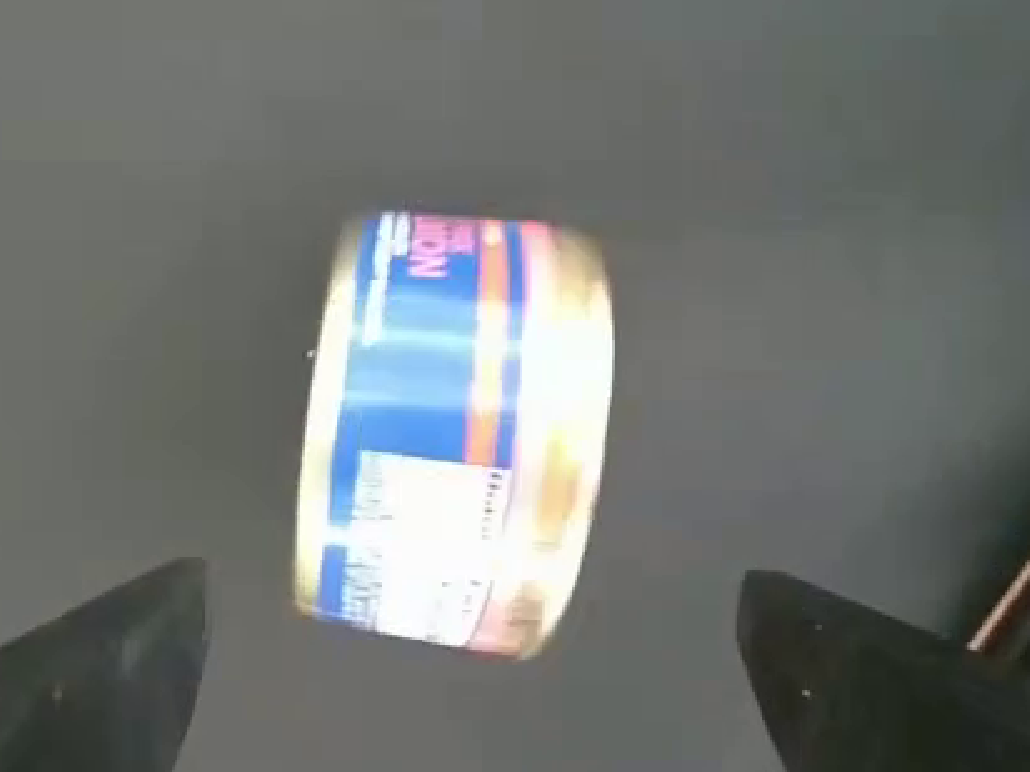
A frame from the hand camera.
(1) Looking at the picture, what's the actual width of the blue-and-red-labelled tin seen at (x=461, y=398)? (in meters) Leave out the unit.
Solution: 0.045
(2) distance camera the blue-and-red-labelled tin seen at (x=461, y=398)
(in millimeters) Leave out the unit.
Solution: 121
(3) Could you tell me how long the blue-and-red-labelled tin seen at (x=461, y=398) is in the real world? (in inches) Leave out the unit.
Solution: 2.8
